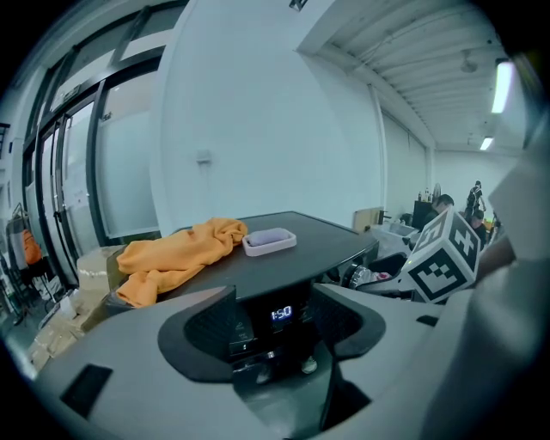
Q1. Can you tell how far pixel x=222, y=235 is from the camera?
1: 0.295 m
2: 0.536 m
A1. 1: 0.295 m

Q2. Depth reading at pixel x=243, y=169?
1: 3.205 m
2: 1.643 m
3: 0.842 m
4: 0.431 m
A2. 3: 0.842 m

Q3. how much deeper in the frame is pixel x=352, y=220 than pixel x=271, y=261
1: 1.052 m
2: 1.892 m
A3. 1: 1.052 m

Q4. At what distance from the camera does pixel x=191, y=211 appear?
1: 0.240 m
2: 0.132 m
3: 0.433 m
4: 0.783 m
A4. 4: 0.783 m

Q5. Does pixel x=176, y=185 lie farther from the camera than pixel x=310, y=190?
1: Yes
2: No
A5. 2: No

